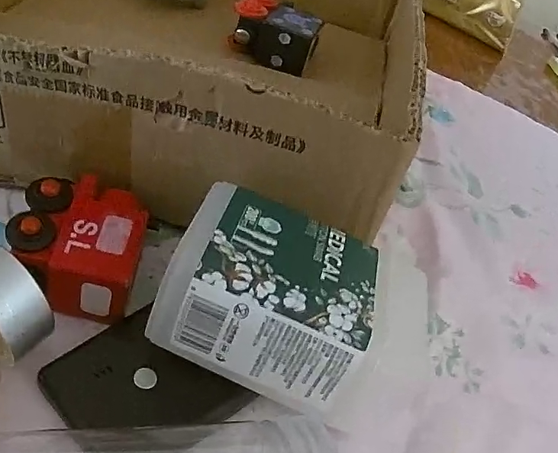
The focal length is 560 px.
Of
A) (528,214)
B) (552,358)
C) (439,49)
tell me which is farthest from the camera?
(439,49)

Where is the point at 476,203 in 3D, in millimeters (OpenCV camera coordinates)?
(113, -17, 312)

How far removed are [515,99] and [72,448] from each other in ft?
1.44

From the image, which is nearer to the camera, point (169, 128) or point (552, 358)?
point (169, 128)

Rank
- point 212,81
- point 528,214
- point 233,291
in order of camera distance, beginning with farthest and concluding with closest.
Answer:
point 528,214 > point 212,81 > point 233,291

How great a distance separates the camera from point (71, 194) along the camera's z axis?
0.682 feet

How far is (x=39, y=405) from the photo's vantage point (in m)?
0.17

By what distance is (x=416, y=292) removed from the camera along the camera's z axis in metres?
0.22

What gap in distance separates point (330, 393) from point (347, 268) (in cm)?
4.1

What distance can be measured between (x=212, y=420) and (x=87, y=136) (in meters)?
0.12

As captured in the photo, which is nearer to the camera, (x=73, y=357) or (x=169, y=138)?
(x=73, y=357)

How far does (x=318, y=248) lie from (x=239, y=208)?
0.03 m

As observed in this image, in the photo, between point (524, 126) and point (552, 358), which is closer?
point (552, 358)

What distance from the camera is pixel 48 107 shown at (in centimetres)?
20.3

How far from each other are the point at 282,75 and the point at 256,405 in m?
0.20

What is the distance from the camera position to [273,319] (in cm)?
16.0

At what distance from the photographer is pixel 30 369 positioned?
18.1 centimetres

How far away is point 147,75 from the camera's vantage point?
18.6 centimetres

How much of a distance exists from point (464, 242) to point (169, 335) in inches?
6.88

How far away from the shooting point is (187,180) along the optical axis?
0.21 metres

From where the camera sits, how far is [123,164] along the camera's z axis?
21.5cm

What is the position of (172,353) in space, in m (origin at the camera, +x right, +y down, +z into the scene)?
(-0.034, 0.040, 0.175)

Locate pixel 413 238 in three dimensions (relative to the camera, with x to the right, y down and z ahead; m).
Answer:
(0.066, 0.004, 0.275)
